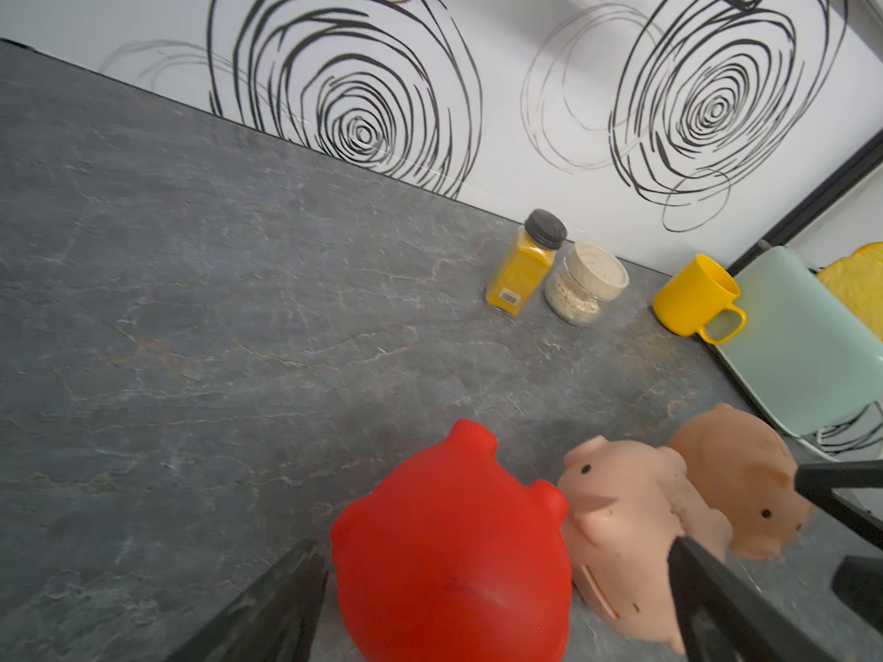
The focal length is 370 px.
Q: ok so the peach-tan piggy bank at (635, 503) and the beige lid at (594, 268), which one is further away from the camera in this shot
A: the beige lid
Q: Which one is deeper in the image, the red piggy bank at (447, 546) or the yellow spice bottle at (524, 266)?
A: the yellow spice bottle
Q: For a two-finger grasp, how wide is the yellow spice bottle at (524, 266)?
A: 1.8 inches
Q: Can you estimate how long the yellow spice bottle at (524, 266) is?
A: 4.2 inches
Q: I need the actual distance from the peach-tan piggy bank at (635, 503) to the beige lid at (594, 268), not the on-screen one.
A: 10.3 inches
